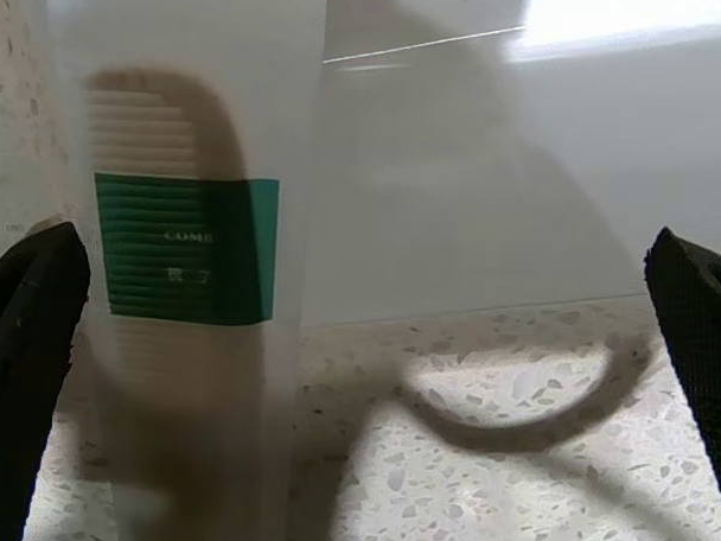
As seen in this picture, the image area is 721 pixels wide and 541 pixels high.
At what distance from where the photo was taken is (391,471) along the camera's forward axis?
0.172 meters

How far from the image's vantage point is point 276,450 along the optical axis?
162 millimetres

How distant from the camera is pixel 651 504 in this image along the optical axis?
18.7 cm

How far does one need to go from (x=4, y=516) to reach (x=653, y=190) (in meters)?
0.154

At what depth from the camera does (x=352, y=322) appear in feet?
0.525

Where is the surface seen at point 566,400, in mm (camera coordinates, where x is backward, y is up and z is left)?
(-164, -28, -43)

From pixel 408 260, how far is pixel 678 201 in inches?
2.55

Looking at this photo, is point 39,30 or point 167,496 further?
point 167,496

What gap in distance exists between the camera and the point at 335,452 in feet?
0.546

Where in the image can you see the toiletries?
(186,252)

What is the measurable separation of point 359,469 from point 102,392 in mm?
59

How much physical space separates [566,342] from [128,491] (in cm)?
9.7

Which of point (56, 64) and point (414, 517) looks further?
point (414, 517)

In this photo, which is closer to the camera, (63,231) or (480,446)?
(63,231)

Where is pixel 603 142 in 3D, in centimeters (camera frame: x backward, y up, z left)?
(-19.1, 3.0, -5.8)

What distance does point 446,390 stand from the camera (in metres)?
0.159

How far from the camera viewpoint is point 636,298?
0.538 feet

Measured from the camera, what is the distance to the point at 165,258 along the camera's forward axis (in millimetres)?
128
